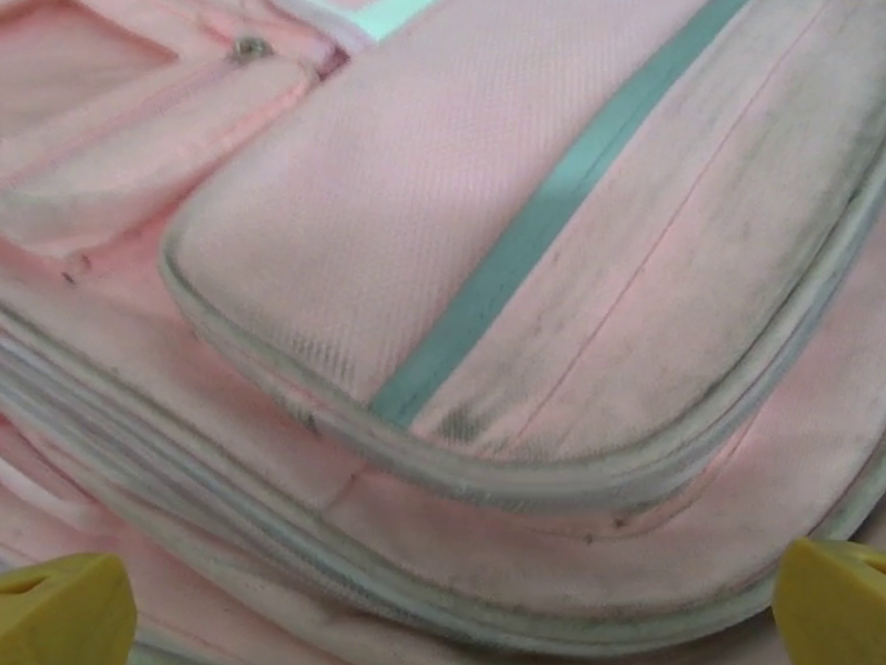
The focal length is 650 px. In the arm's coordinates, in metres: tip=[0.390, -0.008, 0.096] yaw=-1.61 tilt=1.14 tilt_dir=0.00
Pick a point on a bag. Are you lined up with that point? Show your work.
Bag: pixel (548, 274)
Where the gripper would land if it went straight down: (465, 663)
Offset right in the image: about 0.021 m
Offset up in the image: about 0.065 m
Image right, in the arm's axes = (cos(yaw), sin(yaw)) = (cos(-1.61), sin(-1.61)) = (-0.039, -0.999)
Image up, in the arm's axes = (-sin(yaw), cos(yaw)) = (0.999, -0.039)
Move = offset right * image right + offset up * image up = 0.021 * (-0.039, -0.999) + 0.065 * (0.999, -0.039) = (0.064, -0.024) m
Target = tip + move = (0.390, -0.008) + (0.064, -0.024) = (0.454, -0.032) m
Distance to move = sqrt(0.064^2 + (-0.024)^2) = 0.068 m
Lined up (within 0.02 m)? 0.068 >= 0.02, so no
